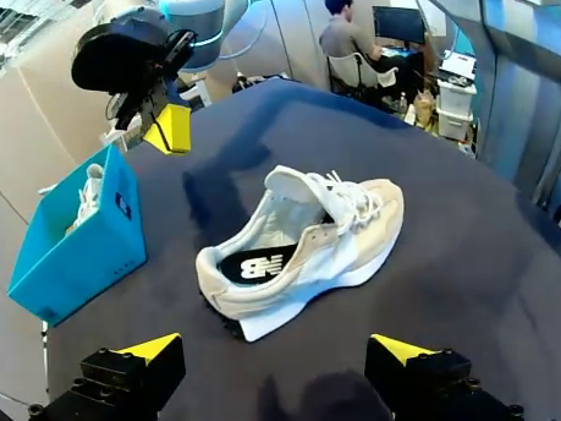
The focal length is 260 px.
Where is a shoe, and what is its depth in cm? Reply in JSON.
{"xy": [304, 246], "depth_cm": 23.9}
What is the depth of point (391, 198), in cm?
30.4
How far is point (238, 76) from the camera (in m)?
1.68
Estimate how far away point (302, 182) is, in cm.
24.0
